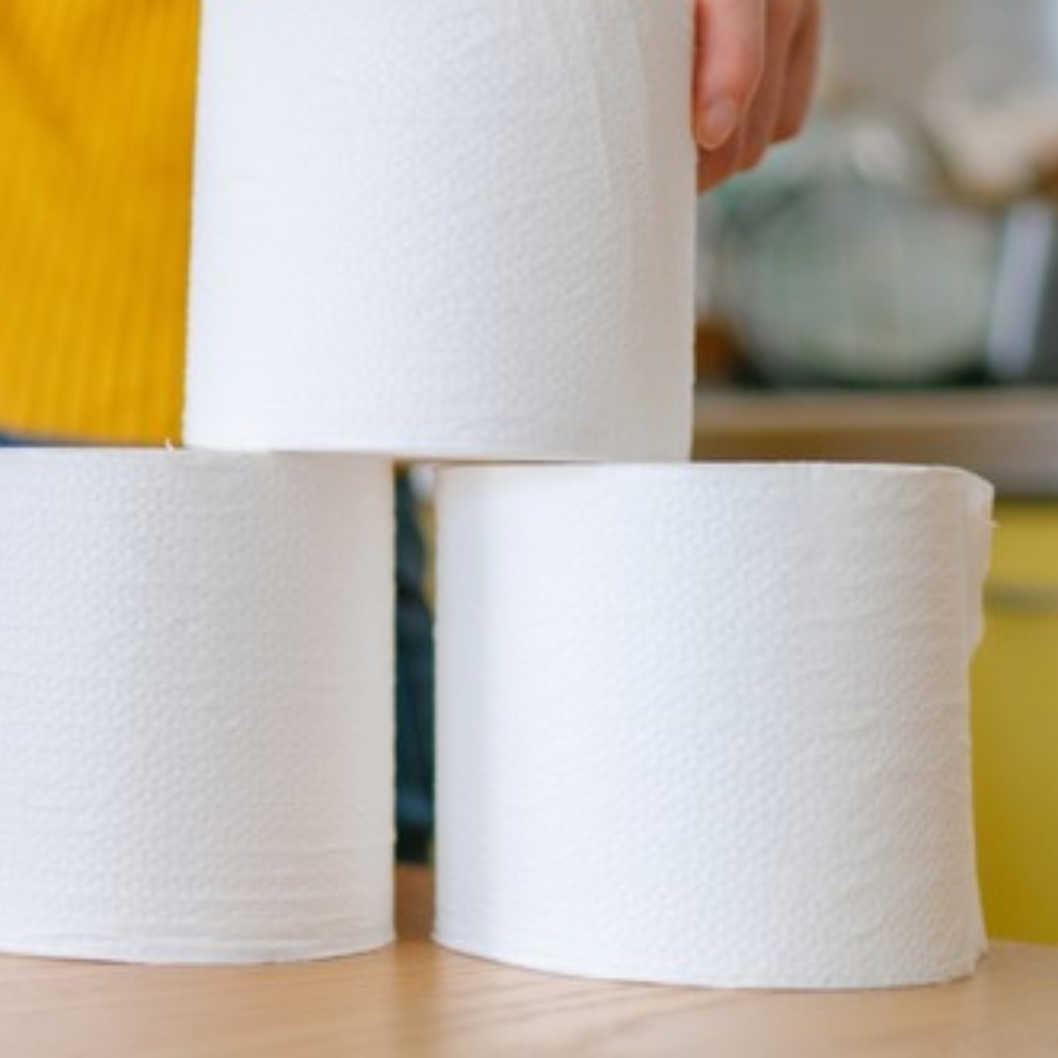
The camera sees the top toilet paper roll near column 445, row 212 at a depth of 1.044 meters.
